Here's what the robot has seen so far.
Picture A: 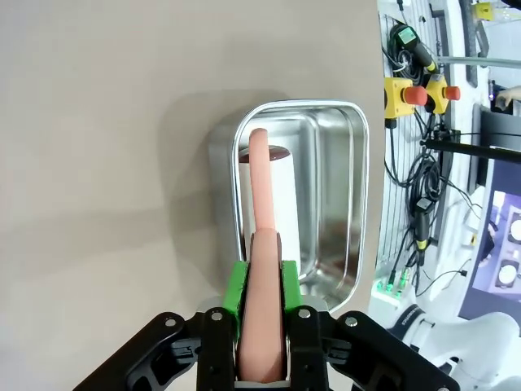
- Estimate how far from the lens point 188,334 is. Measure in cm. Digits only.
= 9.9
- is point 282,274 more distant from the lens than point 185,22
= no
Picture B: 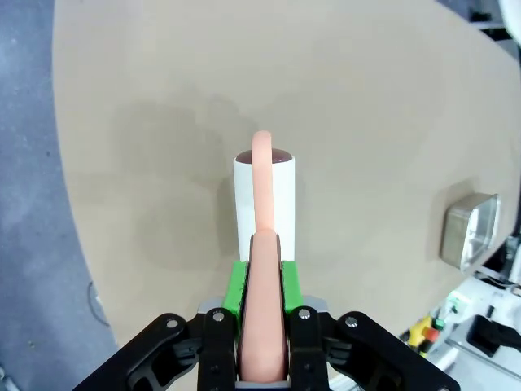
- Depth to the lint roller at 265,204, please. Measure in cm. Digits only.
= 16.8
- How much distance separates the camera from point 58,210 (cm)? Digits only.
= 89.1
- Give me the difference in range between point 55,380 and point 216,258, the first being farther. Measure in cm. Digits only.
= 70.3
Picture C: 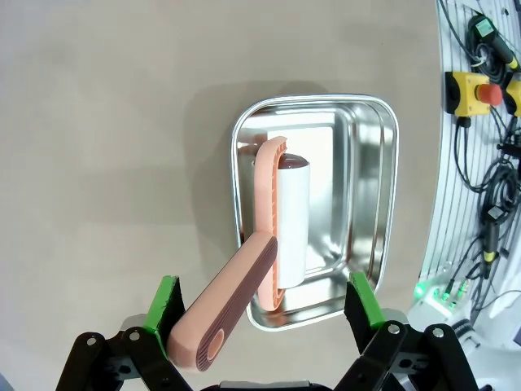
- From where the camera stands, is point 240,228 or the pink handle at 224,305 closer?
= pink handle at 224,305
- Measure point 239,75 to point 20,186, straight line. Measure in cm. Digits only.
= 20.5
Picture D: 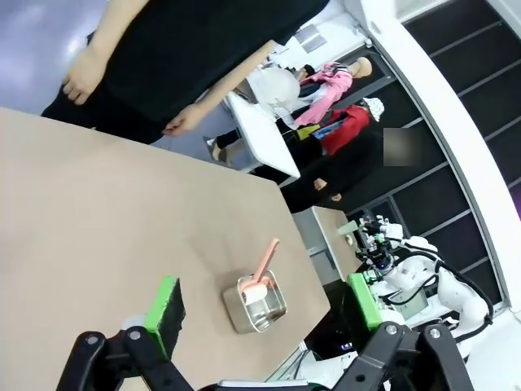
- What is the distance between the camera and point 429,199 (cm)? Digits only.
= 346.9
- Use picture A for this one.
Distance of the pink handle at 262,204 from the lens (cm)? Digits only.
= 16.5
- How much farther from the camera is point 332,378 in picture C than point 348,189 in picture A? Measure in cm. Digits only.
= 12.6
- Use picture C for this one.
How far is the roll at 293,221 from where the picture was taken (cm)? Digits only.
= 20.3
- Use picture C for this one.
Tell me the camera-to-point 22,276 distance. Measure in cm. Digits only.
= 21.2
